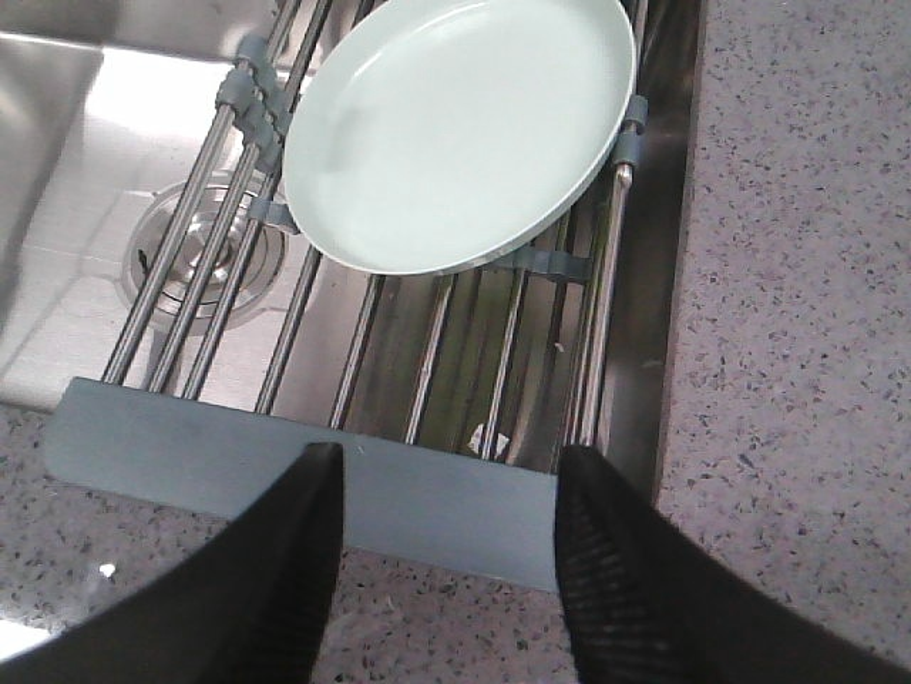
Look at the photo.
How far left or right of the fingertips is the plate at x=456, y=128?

0.5 cm right.

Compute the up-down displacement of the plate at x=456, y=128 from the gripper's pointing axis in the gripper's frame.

3.1 cm up.

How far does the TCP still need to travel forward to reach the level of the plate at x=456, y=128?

27.3 cm.

